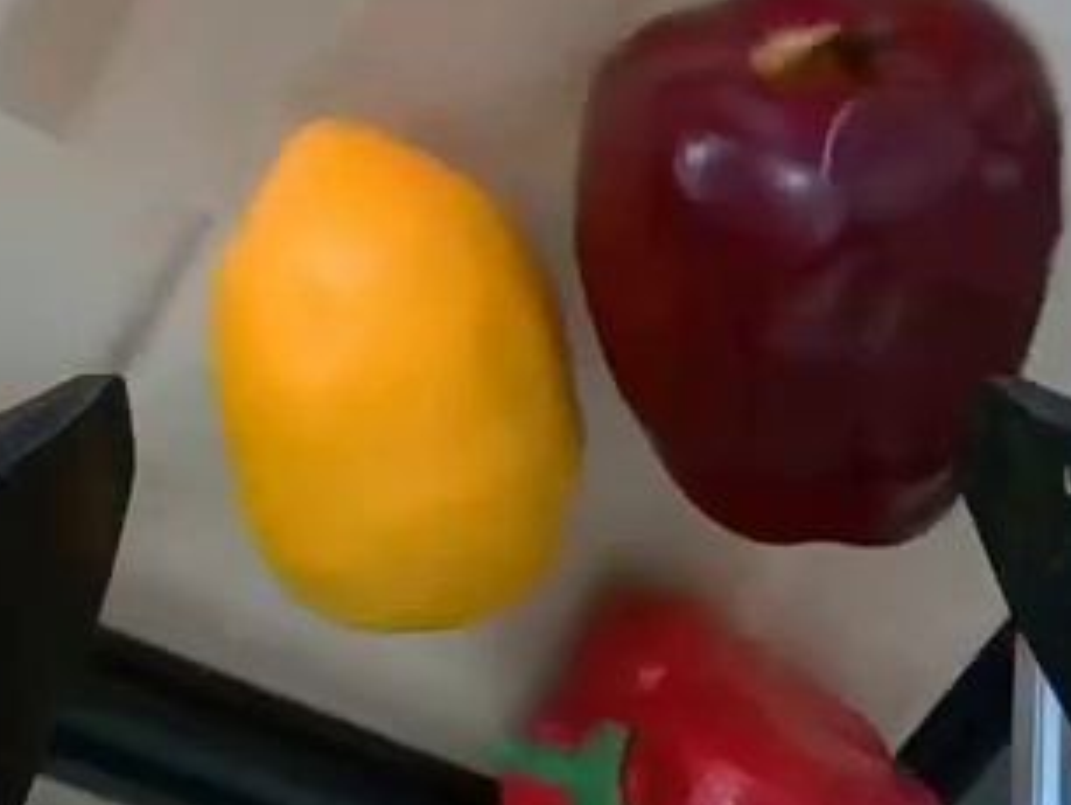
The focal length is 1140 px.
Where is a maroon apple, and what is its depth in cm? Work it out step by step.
Location: (817, 225)
Edges: (579, 260), (1048, 260)
Size in pixels = 1048 − 579 = 469 px
True size ≈ 6.2 cm
Distance = focal length × true size / size in pixels = 1140 × 6.2 / 469 = 15.1 cm
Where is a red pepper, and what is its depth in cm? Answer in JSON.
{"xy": [694, 754], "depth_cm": 18.1}
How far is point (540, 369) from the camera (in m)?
0.16
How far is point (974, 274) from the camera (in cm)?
14.4
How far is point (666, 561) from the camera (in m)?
0.22
